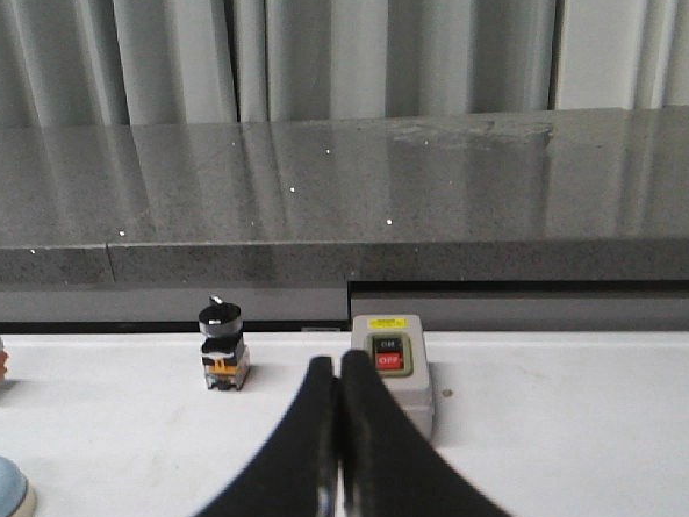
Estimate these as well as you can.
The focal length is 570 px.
Query: Using depth, how far is the spot at pixel 182,71 from the spot at pixel 400,13?
[A] 74 centimetres [B] 24 centimetres [C] 42 centimetres [D] 129 centimetres
Result: C
Query: Find the real distance, not the image one, between the spot at pixel 109,236 and the spot at pixel 169,295.
[A] 14 centimetres [B] 5 centimetres [C] 8 centimetres
Result: C
Query: What is the direct line distance between the spot at pixel 313,184 and the spot at pixel 393,9?
[A] 118 centimetres [B] 77 centimetres [C] 51 centimetres [D] 33 centimetres
Result: C
Query: So how far away from us is the spot at pixel 169,295 in this picture?
[A] 27 centimetres [B] 56 centimetres
Result: B
Query: Taking the spot at pixel 109,236 as the reference, how far behind it is the spot at pixel 400,13 in depth?
[A] 104 centimetres [B] 49 centimetres
Result: B
Query: How far is the spot at pixel 313,184 from where the picture was taken?
[A] 164 centimetres [B] 69 centimetres [C] 106 centimetres
Result: B
Query: The spot at pixel 182,71 closer than 200 centimetres to the lens?
[A] Yes [B] No
Result: A
